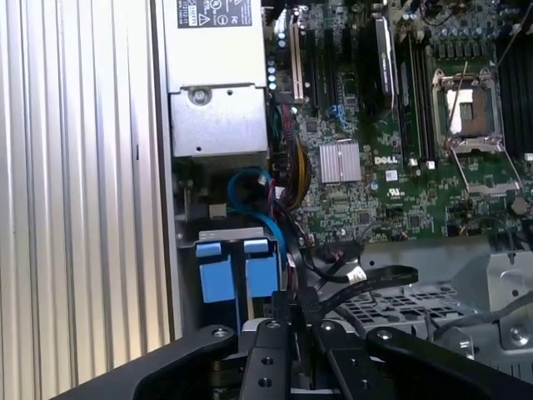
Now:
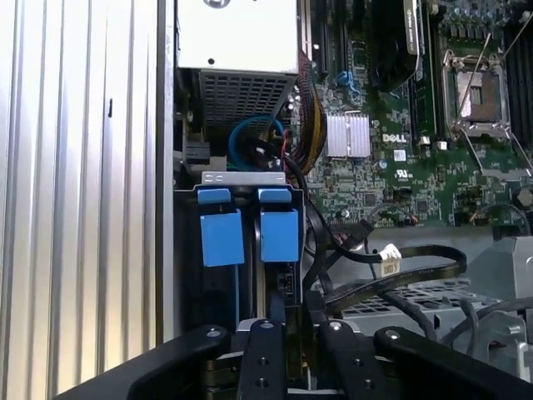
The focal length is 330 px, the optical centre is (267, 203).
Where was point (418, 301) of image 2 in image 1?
[404, 311]
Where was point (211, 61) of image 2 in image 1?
[198, 149]
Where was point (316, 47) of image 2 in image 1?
[307, 85]
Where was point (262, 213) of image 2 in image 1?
[247, 260]
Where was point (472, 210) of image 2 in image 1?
[465, 221]
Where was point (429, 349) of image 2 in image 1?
on the gripper
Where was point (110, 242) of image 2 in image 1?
[145, 264]
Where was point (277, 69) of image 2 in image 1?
[252, 149]
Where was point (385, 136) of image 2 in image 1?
[376, 158]
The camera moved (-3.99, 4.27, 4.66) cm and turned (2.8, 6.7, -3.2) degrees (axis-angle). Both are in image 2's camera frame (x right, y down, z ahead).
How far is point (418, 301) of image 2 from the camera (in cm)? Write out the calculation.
Match in image 1: (404, 311)
Lens distortion: small
Without the rotation = (404, 311) rotated by (-2.8, -6.7, 3.2) degrees = (356, 331)
Shift in x = 356 − 418 = -62 px
Pixels from centre = 356 − 267 = 89 px
Depth = (focal length × move right − pixels from centre × move ahead) / shift = (330 × (-3.99) − 89 × 4.66) / (-62) = (-1316.7 − 414.74) / (-62) = -1731.44 / (-62) = 27.9 cm
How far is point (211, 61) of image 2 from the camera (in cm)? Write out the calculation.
Match in image 1: (198, 149)
Lens distortion: small
Without the rotation = (198, 149) rotated by (-2.8, -6.7, 3.2) degrees = (160, 159)
Shift in y = 159 − 61 = 98 px
Pixels from centre = 159 − 203 = -44 px
Depth = (focal length × move down − pixels from centre × move ahead) / shift = (330 × 4.27 − (-44) × 4.66) / 98 = (1409.1 − (-205.04)) / 98 = 1614.14 / 98 = 16.5 cm
